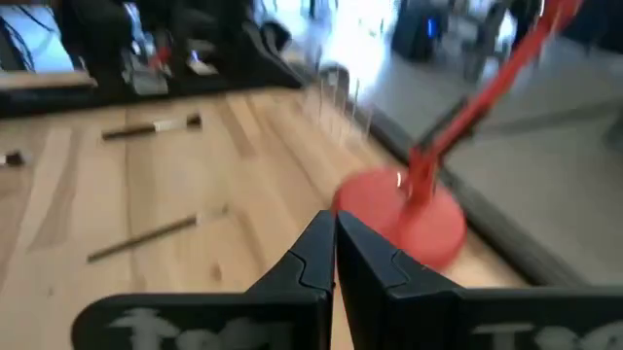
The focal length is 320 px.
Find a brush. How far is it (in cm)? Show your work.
Pixel: (191, 122)
Edges: (102, 134), (201, 120)
Size in the image = √((201 − 102)² + (134 − 120)²) = 100 px
Actual size ≈ 13.9 cm
Depth = focal length × actual size / size in the image = 320 × 13.9 / 100 = 44.5 cm
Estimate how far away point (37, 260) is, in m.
0.290
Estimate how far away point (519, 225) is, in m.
1.531
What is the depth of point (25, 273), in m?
0.279
